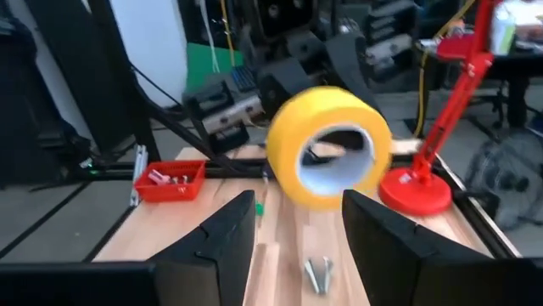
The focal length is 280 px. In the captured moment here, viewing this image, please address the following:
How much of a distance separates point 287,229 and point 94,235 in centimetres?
183.1

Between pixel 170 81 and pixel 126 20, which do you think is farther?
pixel 170 81

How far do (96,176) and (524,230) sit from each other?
2137 millimetres

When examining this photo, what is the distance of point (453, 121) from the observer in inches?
21.14

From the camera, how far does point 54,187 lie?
2.428 m

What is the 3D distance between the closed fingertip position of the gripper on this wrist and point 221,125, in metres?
0.114

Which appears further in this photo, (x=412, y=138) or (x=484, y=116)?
(x=484, y=116)

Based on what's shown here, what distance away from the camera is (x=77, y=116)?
2.566 metres

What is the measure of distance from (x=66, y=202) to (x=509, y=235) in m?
3.095

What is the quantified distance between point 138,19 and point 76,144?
2808 millimetres

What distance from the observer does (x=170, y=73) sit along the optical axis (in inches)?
133.59

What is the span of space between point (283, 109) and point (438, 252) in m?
0.097

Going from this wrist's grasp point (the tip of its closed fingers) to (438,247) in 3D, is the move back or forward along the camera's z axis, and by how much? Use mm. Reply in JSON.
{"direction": "back", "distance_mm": 47}

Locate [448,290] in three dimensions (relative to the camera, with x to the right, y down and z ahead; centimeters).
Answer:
(3.2, 2.6, 5.1)

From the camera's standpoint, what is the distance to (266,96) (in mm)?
187

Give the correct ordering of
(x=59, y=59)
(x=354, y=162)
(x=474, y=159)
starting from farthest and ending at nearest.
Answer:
(x=59, y=59) > (x=474, y=159) > (x=354, y=162)

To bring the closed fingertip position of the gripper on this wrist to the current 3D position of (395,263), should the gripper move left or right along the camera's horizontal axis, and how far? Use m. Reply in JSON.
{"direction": "right", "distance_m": 0.019}

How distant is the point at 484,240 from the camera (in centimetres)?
48.3

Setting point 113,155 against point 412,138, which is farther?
point 113,155

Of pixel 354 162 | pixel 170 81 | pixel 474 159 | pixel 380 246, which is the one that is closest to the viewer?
pixel 380 246

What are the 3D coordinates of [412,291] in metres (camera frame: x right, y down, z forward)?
(0.031, 0.031, 0.062)

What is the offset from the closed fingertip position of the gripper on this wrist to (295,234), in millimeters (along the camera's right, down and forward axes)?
(26, 143, 433)

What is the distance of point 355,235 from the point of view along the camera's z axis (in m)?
0.092

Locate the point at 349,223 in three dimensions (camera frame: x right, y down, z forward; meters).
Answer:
(0.026, 0.025, 0.097)

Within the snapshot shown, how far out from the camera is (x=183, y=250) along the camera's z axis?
6.2 cm

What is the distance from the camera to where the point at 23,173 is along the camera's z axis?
95.06 inches

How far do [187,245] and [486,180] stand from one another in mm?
1769
